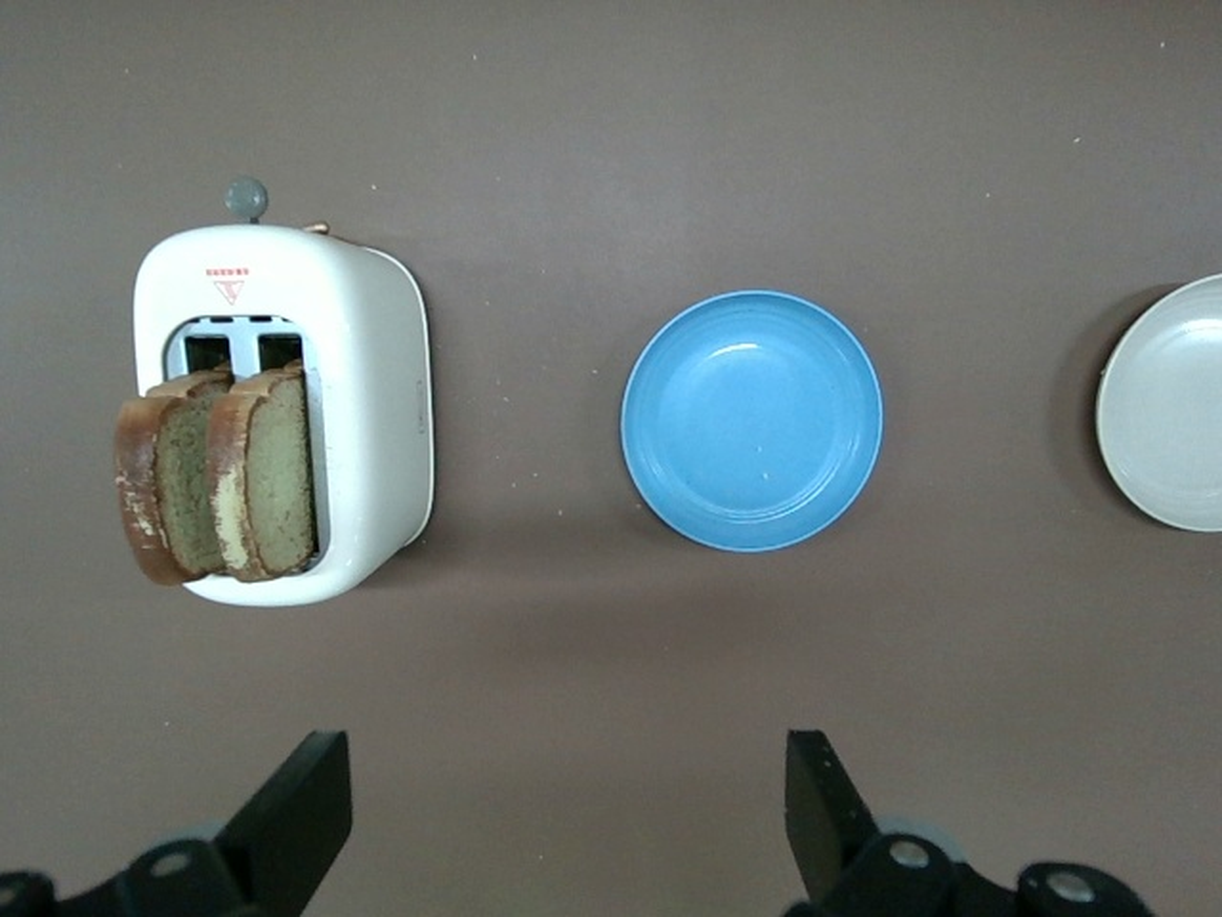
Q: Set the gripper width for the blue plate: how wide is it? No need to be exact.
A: I'd estimate 20 cm.
